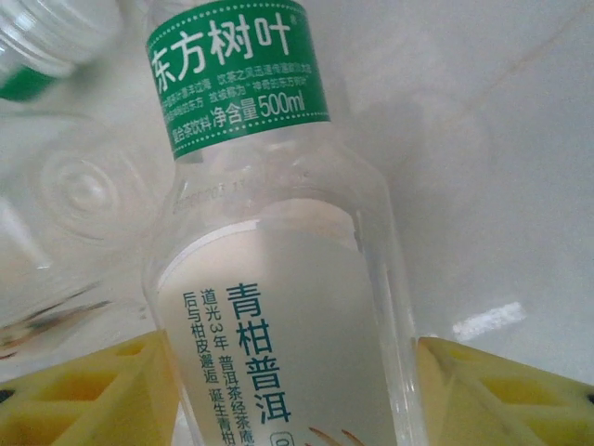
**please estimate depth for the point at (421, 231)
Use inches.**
roughly 5.6 in

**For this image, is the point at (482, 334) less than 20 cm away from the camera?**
yes

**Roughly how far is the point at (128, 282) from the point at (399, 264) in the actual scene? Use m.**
roughly 0.129 m

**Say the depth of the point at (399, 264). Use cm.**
roughly 14.5 cm

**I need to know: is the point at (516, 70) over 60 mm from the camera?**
yes

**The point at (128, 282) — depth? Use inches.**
roughly 7.0 in

